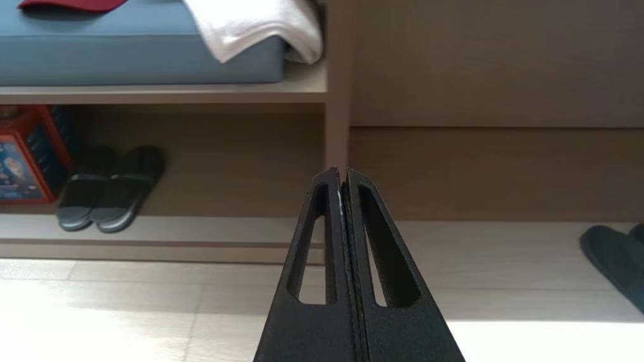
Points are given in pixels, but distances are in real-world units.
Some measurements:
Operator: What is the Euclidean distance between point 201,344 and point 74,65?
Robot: ~53.6 cm
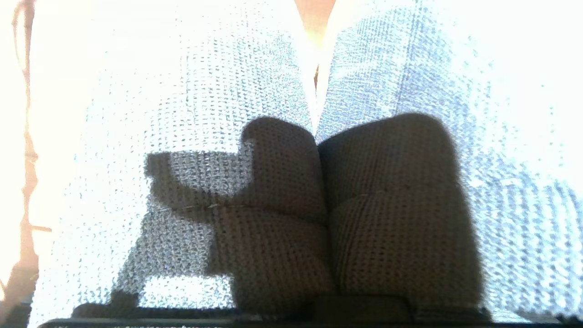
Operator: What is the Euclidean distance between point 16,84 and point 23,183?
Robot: ~15.6 cm
